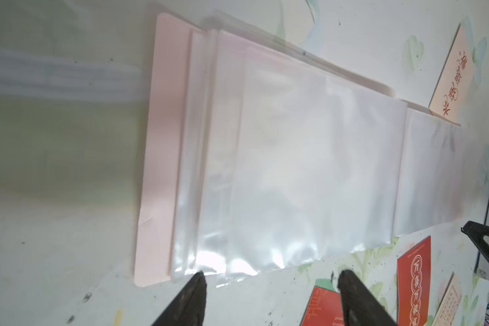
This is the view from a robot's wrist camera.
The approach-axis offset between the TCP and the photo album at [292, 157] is 9.0 cm.
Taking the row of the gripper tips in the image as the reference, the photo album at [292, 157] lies above it.
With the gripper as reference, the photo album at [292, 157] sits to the right.
